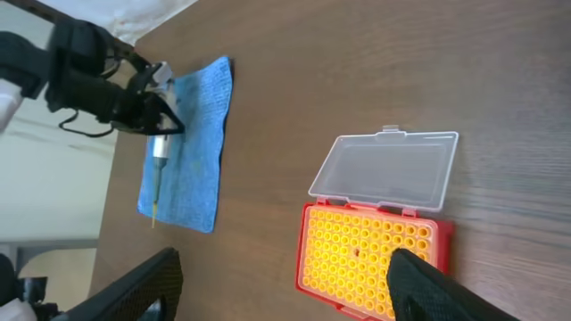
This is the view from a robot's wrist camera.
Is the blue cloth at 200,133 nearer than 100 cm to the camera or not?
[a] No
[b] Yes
[b] Yes
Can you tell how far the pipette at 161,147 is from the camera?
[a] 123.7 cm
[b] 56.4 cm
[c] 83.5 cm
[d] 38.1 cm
[b] 56.4 cm
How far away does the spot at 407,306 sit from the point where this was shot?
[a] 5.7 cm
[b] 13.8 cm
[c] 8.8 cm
[c] 8.8 cm
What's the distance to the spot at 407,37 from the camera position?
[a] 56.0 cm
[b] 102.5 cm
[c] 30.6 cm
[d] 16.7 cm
[c] 30.6 cm
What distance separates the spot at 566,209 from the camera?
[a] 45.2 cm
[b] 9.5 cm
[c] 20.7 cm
[c] 20.7 cm
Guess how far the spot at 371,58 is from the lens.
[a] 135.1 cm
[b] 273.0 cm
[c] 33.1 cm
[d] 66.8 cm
[c] 33.1 cm
